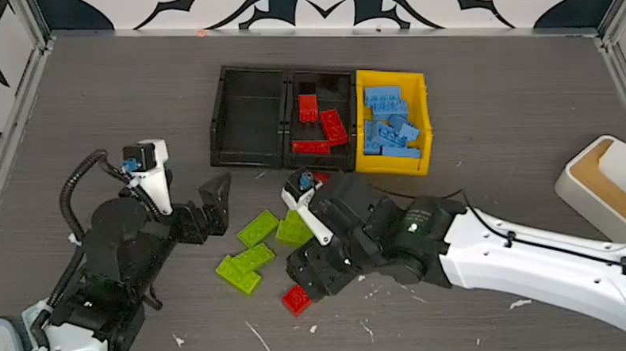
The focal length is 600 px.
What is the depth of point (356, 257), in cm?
68.1
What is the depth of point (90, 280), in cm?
64.6
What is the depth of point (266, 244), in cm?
93.7
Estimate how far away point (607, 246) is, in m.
0.50
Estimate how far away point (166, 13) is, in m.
1.25
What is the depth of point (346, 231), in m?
0.65
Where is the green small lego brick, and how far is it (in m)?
(261, 226), 0.959 m
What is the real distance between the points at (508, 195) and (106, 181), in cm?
65.8
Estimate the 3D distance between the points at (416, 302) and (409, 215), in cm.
34.3
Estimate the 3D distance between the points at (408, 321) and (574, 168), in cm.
37.0
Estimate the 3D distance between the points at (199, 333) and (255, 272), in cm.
11.6
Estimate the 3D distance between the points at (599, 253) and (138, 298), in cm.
45.9
